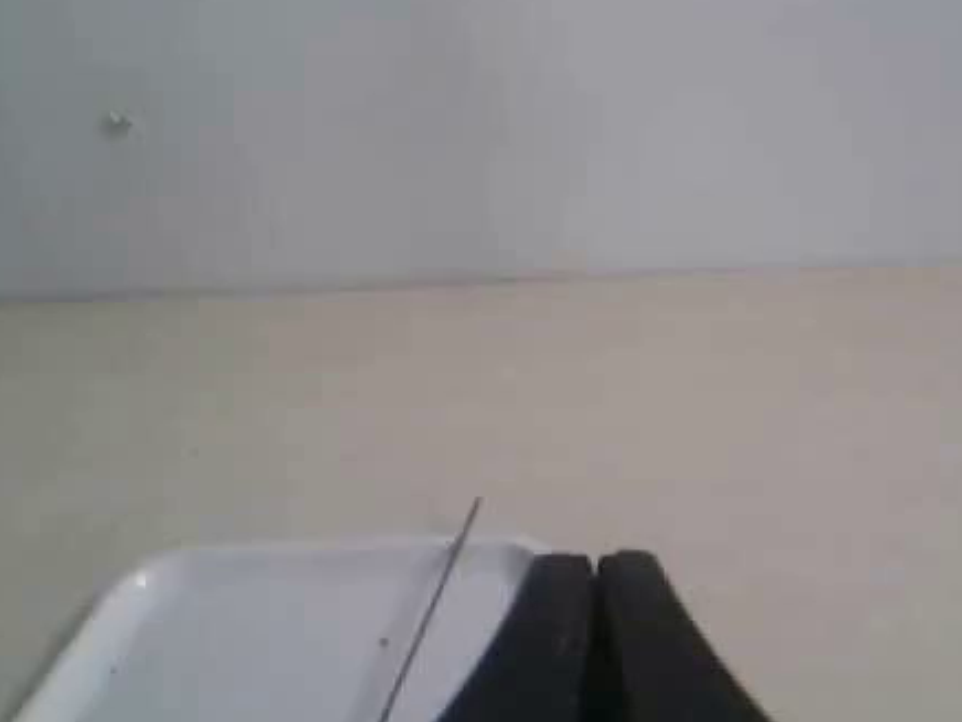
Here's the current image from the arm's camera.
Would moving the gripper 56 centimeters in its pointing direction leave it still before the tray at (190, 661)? nope
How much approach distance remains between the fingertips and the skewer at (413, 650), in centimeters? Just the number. 24.1
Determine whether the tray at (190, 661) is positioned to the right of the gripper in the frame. nope
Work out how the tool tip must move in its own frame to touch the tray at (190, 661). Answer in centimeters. 14.9 to the left, 19.1 down, 24.9 forward
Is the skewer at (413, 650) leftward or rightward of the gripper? left
